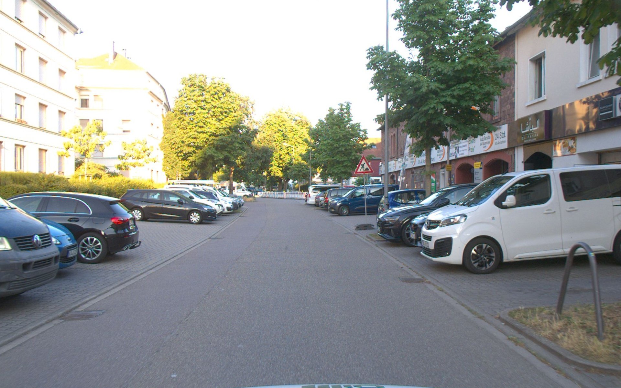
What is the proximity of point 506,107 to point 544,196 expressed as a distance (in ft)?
46.6

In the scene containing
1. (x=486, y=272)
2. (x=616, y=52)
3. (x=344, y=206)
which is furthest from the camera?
(x=344, y=206)

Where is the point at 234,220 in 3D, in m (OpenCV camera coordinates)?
(-4.37, 1.49, 28.13)

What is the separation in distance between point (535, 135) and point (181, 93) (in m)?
25.5

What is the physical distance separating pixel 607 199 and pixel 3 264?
1013 cm

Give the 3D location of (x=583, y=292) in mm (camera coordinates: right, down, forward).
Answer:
(3955, 1434, 7714)

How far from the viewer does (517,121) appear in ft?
70.0

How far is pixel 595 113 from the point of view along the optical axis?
16.0m

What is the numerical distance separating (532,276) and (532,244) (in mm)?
1036

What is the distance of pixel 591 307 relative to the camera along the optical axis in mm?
6317

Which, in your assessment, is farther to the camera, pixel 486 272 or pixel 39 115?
pixel 39 115

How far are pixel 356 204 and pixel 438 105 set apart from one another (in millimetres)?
17302

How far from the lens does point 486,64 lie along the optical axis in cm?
1574

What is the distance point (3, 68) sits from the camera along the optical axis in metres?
31.0

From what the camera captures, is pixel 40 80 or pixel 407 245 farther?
pixel 40 80

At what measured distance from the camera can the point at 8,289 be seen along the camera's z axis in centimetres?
645

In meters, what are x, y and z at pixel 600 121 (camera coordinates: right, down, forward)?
(8.58, -1.98, 15.73)

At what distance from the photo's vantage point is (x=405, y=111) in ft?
61.3

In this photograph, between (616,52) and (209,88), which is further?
(209,88)

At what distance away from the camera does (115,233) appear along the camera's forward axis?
36.9 ft

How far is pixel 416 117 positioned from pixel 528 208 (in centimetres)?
706

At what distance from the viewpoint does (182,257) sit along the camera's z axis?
12.8m

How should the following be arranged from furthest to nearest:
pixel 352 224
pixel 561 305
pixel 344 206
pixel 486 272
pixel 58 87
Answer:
1. pixel 58 87
2. pixel 344 206
3. pixel 352 224
4. pixel 486 272
5. pixel 561 305
